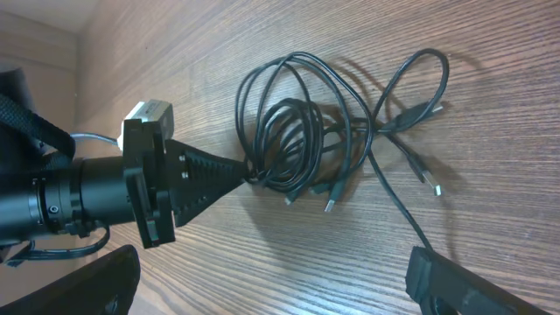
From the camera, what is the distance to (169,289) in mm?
429

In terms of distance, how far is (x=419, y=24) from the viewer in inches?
7.88

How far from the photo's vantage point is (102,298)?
7.5cm

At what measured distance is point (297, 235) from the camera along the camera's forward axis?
26.9cm

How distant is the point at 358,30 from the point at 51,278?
94.6 cm

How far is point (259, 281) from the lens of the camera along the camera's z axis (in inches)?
11.85

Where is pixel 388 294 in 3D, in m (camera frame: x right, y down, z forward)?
(0.083, 0.103, 0.210)

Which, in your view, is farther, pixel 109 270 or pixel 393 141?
pixel 393 141

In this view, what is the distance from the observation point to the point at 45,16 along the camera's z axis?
73.4 centimetres

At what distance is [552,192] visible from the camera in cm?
15.3

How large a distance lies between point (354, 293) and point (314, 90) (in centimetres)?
17.7

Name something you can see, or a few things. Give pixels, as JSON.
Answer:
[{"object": "cable knot", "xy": [297, 141]}]

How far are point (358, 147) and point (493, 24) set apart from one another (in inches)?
4.51

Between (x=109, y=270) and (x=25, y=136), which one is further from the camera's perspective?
(x=25, y=136)

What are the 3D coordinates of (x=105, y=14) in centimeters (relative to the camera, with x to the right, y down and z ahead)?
(-40.5, -33.6, 66.2)

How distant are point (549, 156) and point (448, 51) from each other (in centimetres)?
8.5

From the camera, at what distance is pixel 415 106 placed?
201 mm

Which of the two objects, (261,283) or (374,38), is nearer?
(374,38)
